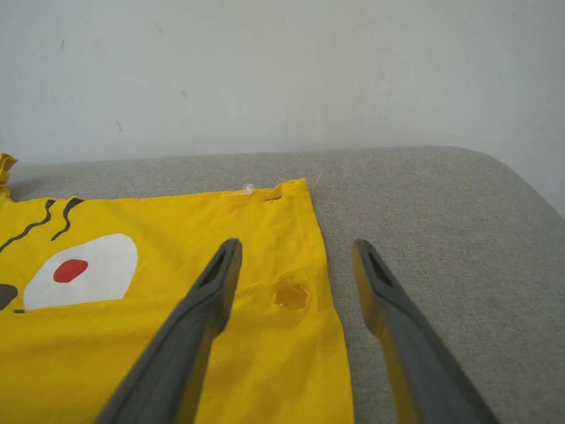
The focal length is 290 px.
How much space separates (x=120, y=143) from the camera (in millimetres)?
506

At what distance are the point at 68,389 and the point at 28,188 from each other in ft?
0.917

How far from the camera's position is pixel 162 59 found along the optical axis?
41.5 cm

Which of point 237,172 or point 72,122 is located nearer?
point 237,172

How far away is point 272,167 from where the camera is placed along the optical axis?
13.63 inches

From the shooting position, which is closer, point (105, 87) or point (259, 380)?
point (259, 380)

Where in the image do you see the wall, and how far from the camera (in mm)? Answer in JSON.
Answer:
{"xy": [299, 70], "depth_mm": 418}

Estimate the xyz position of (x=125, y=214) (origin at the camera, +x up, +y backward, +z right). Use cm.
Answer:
(-0.2, -26.8, -14.2)

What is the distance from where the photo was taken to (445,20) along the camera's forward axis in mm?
366

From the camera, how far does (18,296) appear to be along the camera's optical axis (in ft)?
0.680

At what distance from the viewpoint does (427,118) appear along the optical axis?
45.5 centimetres

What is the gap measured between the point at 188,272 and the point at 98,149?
423mm

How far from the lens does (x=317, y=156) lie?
1.209ft

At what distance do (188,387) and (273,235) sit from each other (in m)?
0.177

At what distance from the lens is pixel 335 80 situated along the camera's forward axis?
423mm

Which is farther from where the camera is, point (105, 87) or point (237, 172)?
point (105, 87)

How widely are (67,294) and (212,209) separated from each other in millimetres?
122

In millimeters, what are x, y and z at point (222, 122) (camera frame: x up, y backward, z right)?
(144, -474, -97)
